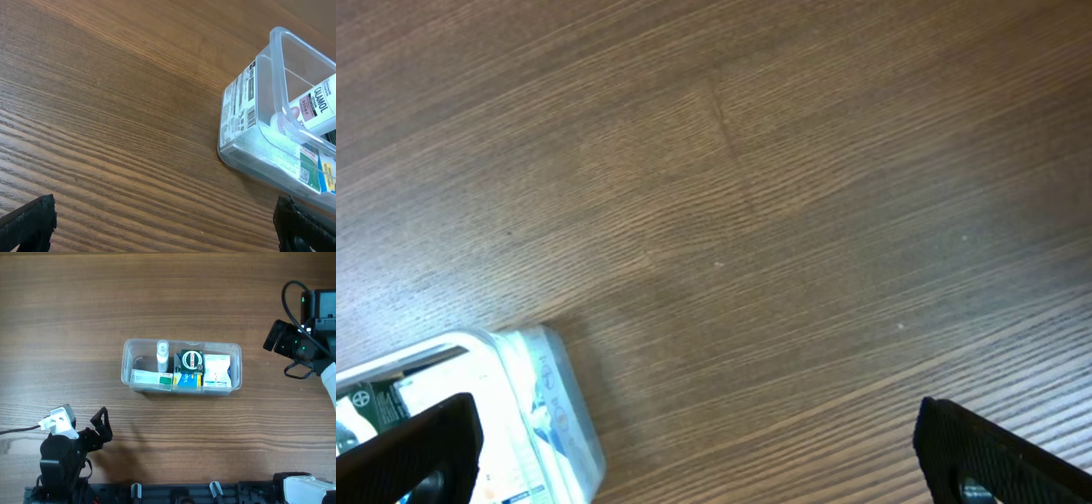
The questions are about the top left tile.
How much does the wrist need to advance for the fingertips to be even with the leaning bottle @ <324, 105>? 0.153 m
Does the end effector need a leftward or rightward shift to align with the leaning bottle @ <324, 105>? Right
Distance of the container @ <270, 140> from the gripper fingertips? 0.163 m
